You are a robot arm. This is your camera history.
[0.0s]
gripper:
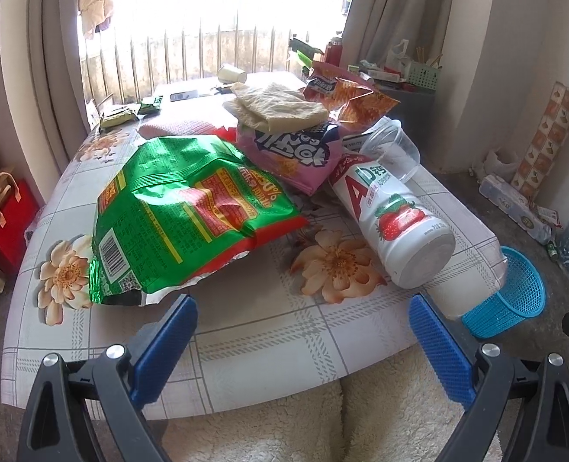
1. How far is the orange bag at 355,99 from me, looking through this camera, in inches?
The orange bag at 355,99 sits about 11.2 inches away.
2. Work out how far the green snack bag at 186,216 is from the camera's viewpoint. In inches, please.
The green snack bag at 186,216 sits about 7.5 inches away.
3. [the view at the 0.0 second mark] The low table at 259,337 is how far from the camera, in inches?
Around 7.5 inches.
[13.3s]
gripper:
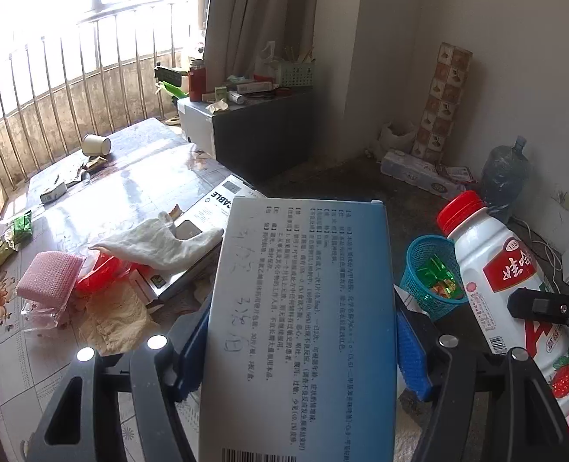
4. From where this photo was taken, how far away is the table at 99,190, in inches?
17.4 inches from the camera.
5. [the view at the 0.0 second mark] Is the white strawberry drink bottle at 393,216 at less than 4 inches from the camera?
nope
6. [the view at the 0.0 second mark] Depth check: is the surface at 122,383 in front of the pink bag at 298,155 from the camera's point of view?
yep
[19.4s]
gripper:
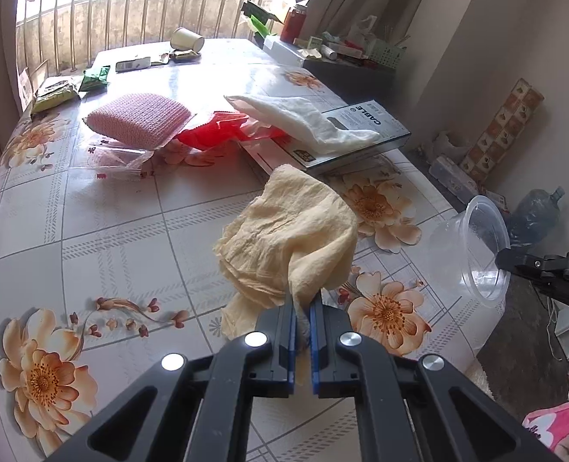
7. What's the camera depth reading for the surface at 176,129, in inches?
Roughly 9.7 inches from the viewpoint.
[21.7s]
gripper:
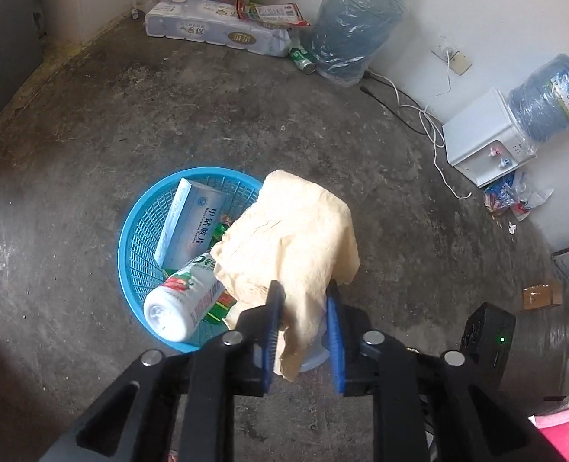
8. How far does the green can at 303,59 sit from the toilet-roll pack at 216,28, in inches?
Around 12.2 inches, point to point.
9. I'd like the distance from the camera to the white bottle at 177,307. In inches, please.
The camera is 9.5 inches from the white bottle at 177,307.
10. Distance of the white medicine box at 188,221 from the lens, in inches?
Its depth is about 13.4 inches.
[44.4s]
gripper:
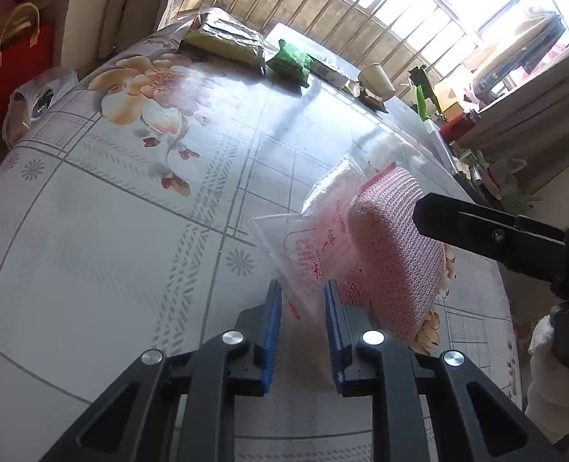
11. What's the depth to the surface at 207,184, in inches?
Approximately 5.7 inches.
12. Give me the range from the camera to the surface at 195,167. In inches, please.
Depth: 5.7 inches.
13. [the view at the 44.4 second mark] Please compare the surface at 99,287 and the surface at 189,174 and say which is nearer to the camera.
The surface at 99,287 is the nearer one.
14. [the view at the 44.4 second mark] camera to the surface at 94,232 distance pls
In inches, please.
Approximately 3.8 inches.
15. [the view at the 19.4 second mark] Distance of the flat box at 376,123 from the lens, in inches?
About 12.0 inches.
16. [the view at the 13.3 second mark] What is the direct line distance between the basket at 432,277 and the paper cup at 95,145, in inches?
I get 43.8 inches.
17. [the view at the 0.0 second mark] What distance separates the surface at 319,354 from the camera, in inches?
The surface at 319,354 sits about 7.2 inches away.
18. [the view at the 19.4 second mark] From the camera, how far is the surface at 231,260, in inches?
Somewhere near 5.3 inches.
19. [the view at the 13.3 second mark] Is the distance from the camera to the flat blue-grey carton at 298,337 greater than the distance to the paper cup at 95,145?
nope
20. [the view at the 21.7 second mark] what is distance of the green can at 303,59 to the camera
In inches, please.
About 29.5 inches from the camera.
